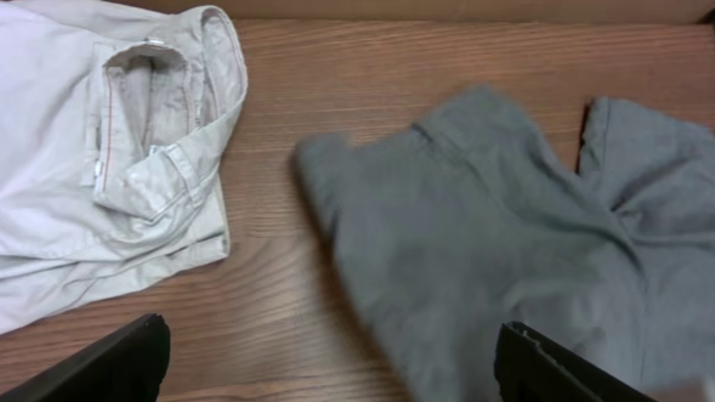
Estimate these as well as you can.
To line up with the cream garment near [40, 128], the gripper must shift left.
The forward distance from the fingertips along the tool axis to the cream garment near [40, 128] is 254 millimetres.
